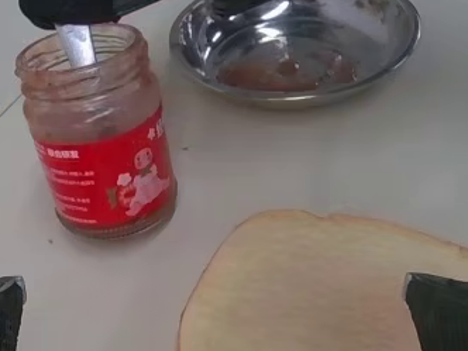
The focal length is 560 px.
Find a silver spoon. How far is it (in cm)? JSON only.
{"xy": [76, 40], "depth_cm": 21.1}
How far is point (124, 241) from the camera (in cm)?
25.3
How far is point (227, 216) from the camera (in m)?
0.26
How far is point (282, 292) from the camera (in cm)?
21.4
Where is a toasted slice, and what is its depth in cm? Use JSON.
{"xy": [299, 347], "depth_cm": 19.7}
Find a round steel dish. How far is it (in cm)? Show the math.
Position in the image: (305, 50)
Opposite edges: (181, 65), (419, 21)
Size in the image = √((419 - 181)² + (65 - 21)²) = 242 px
Actual size ≈ 13.3 cm
Depth = focal length · actual size / size in the image = 560 · 13.3 / 242 = 30.8 cm
